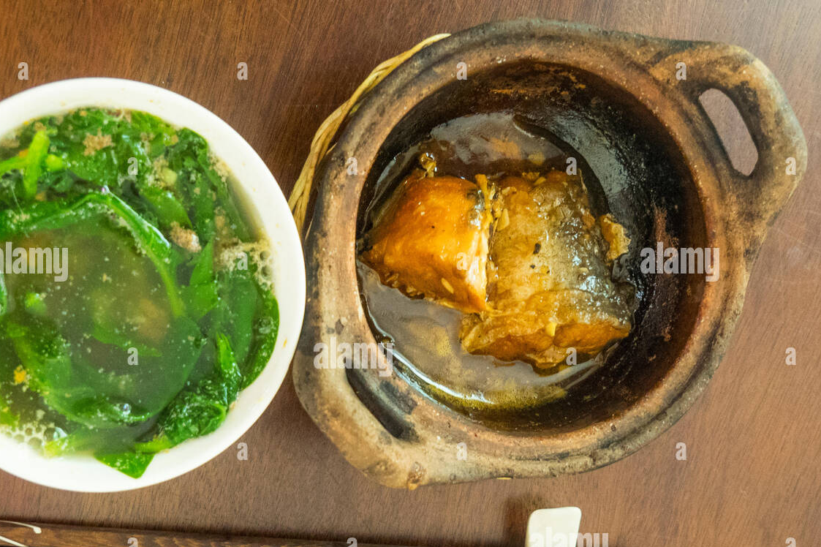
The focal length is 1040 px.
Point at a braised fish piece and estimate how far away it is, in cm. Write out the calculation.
Pixel: (549, 275)
Edges: (537, 368), (561, 172)
Size in the image = sqrt((561 - 537)^2 + (368 - 172)^2) = 197 px
Real size ≈ 6.2 cm
Distance from the camera = focal length * real size / size in the image = 1040 * 6.2 / 197 = 32.7 cm
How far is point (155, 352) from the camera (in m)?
0.299
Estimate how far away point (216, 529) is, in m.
0.347
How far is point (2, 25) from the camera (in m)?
0.320
